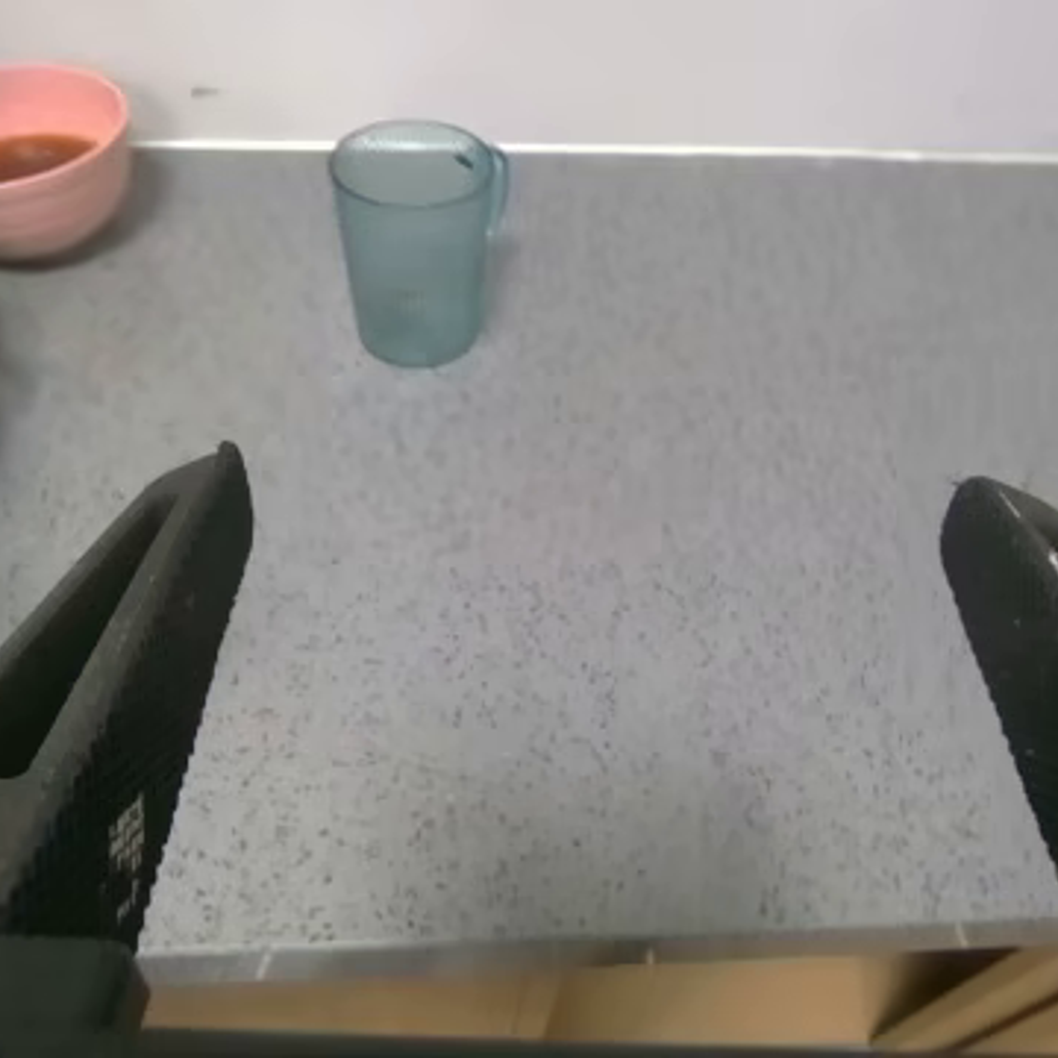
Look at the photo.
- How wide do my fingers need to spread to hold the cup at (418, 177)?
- ~7.6 cm.
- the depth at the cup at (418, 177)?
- ~52.2 cm.
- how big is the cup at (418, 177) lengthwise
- ~13.2 cm.
